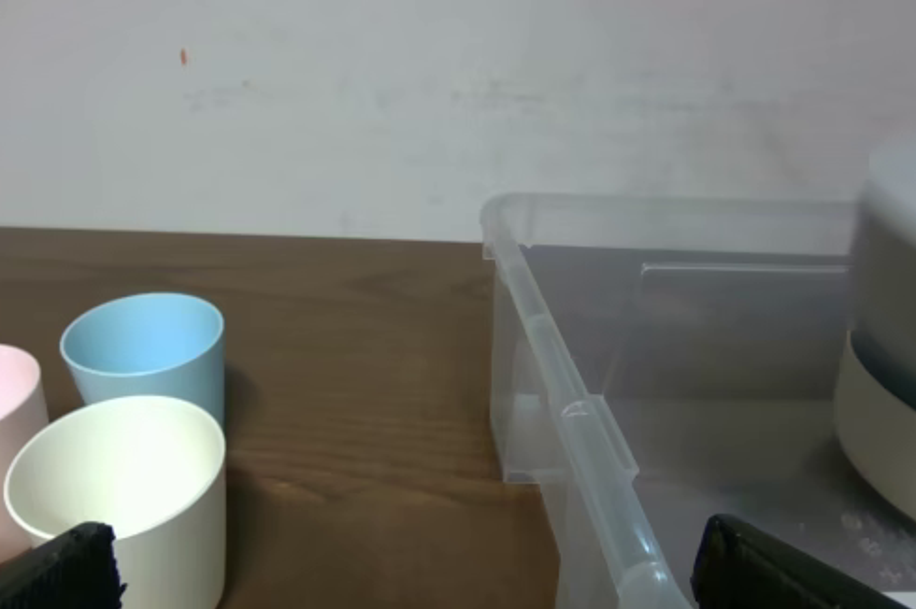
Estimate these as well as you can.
Dragging the container seen at (675, 299) to the right in the image: away from the centre or toward the centre?
Away from the centre
On which side should I place a label so it stays clear of the container seen at (675, 299), right or left?
Left
